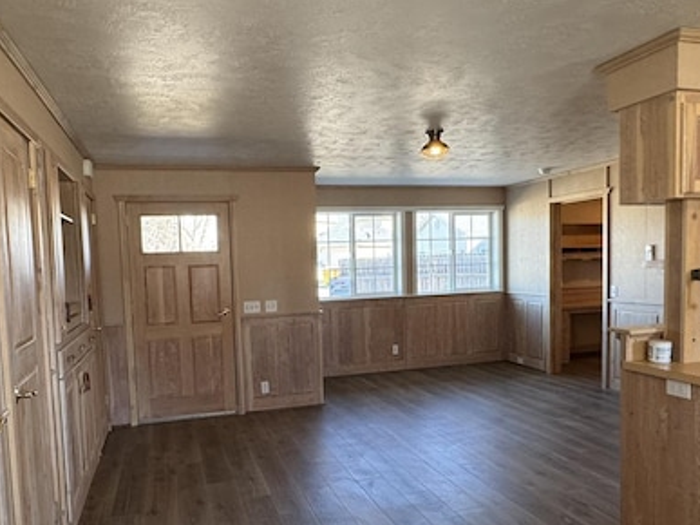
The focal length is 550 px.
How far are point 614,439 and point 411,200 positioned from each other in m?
3.89

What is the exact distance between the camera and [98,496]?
135 inches

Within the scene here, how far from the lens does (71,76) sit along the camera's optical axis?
2.72m

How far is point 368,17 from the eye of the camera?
7.25 feet

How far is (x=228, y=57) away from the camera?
256cm

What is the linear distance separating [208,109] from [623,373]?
2754mm

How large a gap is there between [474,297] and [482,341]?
2.00ft

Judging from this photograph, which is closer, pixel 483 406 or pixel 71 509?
pixel 71 509

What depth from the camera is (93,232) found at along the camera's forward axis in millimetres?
4786

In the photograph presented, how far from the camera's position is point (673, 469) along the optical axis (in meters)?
2.55

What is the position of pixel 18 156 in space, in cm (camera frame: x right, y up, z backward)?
(-143, 45, -234)

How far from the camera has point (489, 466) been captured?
3866 mm

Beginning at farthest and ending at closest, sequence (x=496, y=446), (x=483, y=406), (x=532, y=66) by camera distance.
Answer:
(x=483, y=406)
(x=496, y=446)
(x=532, y=66)

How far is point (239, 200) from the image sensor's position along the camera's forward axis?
5339 mm

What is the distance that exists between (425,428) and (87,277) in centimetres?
308

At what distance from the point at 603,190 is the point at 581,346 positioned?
288 cm

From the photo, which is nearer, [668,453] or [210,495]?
[668,453]

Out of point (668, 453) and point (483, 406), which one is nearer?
point (668, 453)

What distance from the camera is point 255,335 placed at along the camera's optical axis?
5.42 metres

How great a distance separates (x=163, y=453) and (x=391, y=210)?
425cm

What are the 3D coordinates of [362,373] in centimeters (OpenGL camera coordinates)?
(15, -145, -706)

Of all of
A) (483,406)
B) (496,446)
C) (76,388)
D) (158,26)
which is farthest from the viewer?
(483,406)

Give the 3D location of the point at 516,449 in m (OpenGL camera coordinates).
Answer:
(1.27, -1.44, -4.19)
